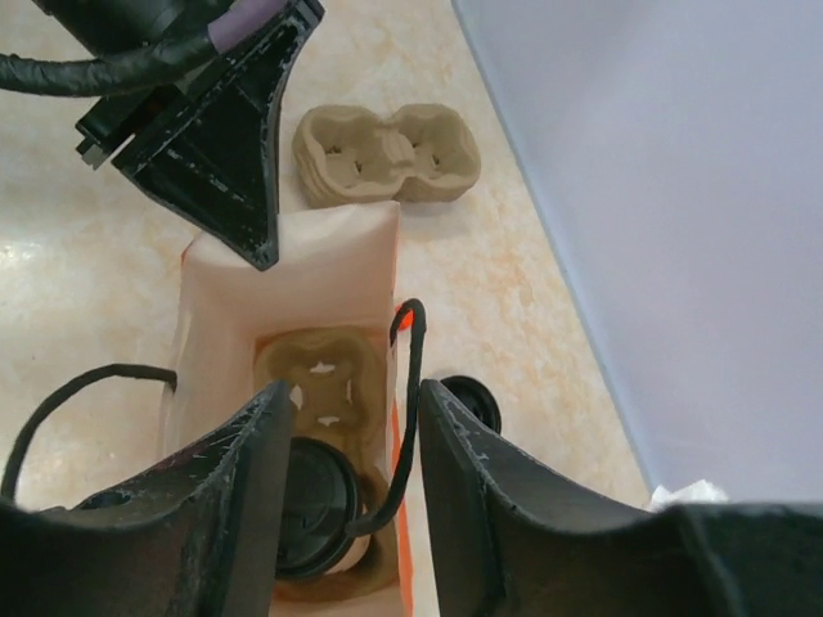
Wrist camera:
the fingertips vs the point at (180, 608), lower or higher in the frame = higher
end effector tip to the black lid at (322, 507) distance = 238 mm
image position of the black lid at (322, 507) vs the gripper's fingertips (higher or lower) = lower
